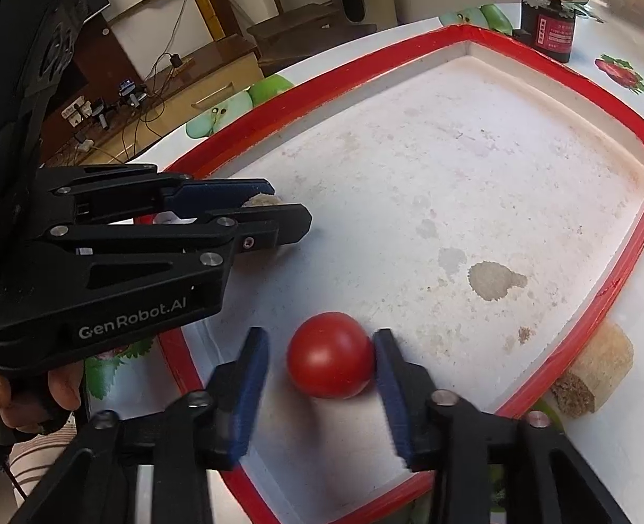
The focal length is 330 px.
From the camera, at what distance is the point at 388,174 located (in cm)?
17.6

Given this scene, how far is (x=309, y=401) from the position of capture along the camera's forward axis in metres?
0.127

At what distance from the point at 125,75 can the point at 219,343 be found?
202.1cm

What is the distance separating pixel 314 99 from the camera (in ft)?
0.660

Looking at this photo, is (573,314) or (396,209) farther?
(396,209)

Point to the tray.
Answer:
(616,280)

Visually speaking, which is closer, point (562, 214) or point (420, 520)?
point (420, 520)

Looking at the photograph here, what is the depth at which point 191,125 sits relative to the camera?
233mm

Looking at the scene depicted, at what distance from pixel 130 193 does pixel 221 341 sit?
0.083 m

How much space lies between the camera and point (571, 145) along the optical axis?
0.514ft

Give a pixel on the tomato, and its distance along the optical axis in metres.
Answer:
(330,354), 0.105 metres

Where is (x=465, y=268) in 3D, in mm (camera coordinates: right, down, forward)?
(66, 3, 139)

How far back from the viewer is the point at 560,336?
109mm

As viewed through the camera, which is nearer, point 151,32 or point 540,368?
point 540,368

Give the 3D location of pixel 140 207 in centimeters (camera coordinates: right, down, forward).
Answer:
(-8.8, -2.6, 13.9)

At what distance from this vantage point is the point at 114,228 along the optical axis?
0.089 metres

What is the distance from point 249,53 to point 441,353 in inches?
67.06

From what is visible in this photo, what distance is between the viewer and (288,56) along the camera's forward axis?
0.933 meters

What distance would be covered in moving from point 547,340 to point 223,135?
209 mm
